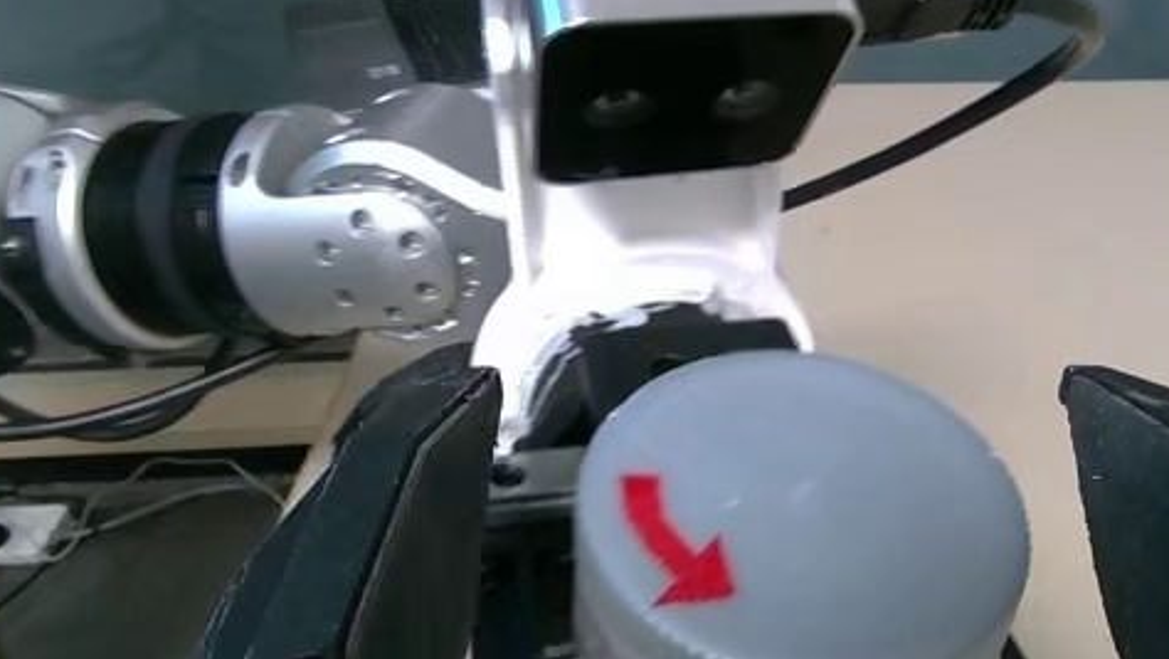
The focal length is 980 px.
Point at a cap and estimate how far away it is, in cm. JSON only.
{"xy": [795, 531], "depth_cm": 10.8}
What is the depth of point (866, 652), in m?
0.10
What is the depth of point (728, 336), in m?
0.18
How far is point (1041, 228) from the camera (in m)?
0.55
